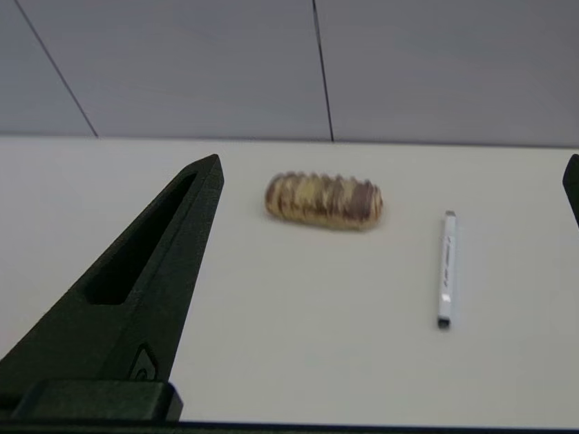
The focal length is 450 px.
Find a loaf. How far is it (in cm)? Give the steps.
Pixel: (323, 199)
Edge pixels: (266, 192), (382, 209)
Span in pixels = sqrt((382 - 266)^2 + (209 - 192)^2) = 117 px
Actual span: about 15.2 cm
Depth = focal length * actual span / span in pixels = 450 * 15.2 / 117 = 58.5 cm
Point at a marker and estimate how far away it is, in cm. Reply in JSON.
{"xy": [445, 268], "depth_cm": 52.1}
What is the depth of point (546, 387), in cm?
42.2
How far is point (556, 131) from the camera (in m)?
0.64
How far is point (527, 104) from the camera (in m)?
0.62
